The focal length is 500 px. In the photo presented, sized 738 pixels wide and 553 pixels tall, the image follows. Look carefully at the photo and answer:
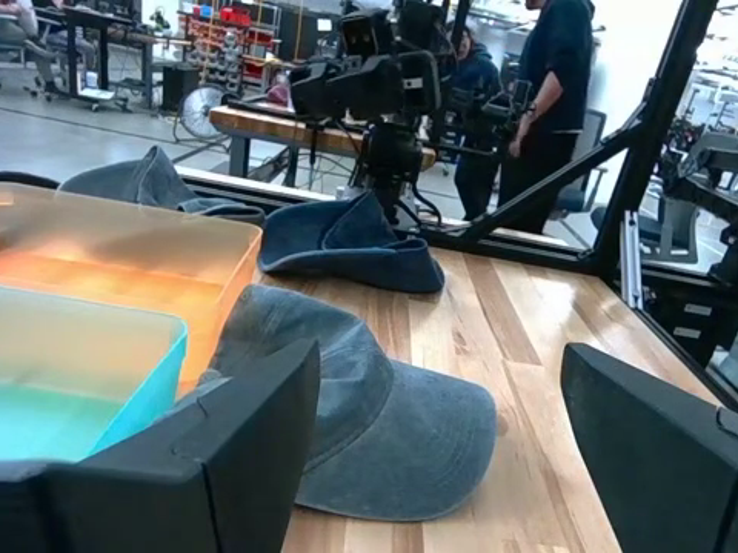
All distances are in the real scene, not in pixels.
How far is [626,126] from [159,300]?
65.5 cm

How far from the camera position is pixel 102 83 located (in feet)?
14.260

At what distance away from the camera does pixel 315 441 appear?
0.941 feet

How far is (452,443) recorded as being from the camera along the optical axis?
0.310m

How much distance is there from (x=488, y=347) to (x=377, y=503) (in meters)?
0.251

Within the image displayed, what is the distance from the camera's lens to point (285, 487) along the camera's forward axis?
8.4cm

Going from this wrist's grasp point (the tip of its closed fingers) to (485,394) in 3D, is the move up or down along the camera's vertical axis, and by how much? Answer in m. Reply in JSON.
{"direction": "down", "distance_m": 0.064}

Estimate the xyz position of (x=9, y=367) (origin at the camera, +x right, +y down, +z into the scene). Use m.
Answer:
(-0.239, 0.061, 0.348)

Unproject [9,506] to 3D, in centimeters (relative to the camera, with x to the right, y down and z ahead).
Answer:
(-2.5, 1.6, 3.6)

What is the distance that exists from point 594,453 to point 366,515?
228mm

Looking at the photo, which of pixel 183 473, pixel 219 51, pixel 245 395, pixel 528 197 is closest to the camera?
pixel 183 473

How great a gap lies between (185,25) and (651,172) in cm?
414.1

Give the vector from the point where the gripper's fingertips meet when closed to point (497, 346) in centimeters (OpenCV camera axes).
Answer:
(11.6, 5.3, 40.2)

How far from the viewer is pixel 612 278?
2.526ft

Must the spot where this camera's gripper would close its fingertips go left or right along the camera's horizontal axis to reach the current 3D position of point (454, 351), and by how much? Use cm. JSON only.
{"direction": "right", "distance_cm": 6.6}

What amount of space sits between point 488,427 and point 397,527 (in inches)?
3.38

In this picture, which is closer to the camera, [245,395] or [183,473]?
[183,473]

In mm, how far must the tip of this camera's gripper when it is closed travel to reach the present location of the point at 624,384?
37

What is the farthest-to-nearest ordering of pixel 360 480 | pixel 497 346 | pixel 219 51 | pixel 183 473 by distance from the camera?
pixel 219 51
pixel 497 346
pixel 360 480
pixel 183 473

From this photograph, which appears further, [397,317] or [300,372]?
[397,317]

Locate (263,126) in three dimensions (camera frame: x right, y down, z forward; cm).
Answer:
(-37.6, -54.2, 183.6)

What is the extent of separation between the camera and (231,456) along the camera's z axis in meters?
0.063

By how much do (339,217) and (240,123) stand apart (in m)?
1.340

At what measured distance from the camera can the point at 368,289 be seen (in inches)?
22.92

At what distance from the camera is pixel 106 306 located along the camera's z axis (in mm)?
325

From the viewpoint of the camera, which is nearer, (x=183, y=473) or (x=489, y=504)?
(x=183, y=473)

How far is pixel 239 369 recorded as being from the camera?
373mm
